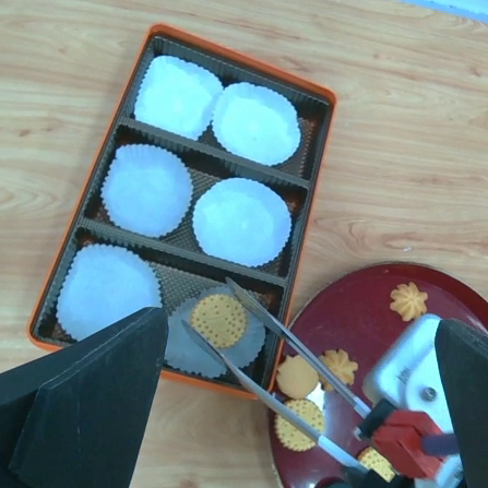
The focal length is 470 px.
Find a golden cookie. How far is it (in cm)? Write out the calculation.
Position in the image: (216, 317)
Opposite edges: (201, 299), (240, 339)
Apparent size = √((240 - 201)² + (339 - 299)²) = 56 px
Physical size ≈ 5.2 cm
Distance from the camera = focal length × physical size / apparent size = 470 × 5.2 / 56 = 43.6 cm
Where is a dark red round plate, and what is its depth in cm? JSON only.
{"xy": [348, 322], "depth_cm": 49.0}
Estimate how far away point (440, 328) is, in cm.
14.7
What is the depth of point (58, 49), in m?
0.474
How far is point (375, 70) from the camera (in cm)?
58.8
